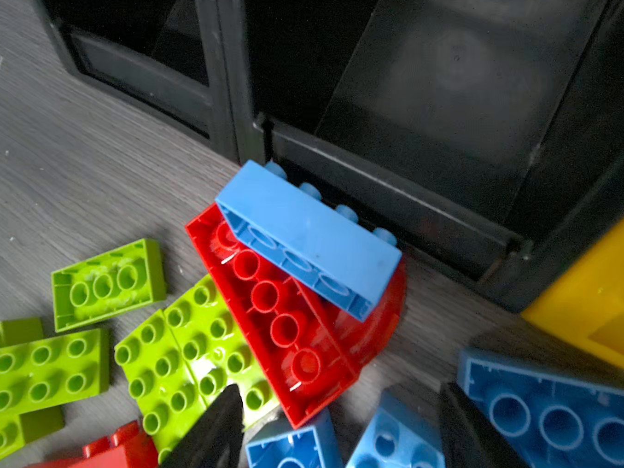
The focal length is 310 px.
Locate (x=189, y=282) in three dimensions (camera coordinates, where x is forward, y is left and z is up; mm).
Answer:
(177, 65, -24)

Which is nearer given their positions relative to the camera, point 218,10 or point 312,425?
point 218,10

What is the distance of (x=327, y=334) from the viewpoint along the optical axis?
0.413 feet

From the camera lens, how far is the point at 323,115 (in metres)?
0.156

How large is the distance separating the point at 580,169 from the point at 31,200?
29.3 cm

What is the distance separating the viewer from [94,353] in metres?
0.179

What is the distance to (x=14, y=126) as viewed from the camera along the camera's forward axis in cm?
23.6

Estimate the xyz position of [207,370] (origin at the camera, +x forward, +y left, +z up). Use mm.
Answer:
(146, 45, -56)

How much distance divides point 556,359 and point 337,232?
0.103 m

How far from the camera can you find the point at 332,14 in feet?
0.413

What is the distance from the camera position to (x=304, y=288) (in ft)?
0.431

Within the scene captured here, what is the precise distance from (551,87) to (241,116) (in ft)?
0.431

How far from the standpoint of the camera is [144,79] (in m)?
0.149

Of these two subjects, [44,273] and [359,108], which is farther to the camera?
[44,273]

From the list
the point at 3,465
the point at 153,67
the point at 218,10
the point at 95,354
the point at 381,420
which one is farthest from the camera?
the point at 3,465

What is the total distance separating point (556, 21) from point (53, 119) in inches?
11.75

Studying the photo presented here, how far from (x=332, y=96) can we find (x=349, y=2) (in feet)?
0.127

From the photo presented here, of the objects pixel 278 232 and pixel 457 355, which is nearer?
pixel 278 232

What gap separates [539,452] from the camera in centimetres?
10.2

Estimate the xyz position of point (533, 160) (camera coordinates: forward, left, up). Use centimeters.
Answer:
(12.1, -9.4, 2.9)

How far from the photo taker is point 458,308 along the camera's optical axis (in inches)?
5.15

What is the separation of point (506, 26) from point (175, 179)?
0.611 feet

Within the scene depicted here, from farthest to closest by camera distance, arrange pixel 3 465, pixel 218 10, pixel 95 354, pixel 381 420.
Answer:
pixel 3 465 → pixel 95 354 → pixel 381 420 → pixel 218 10
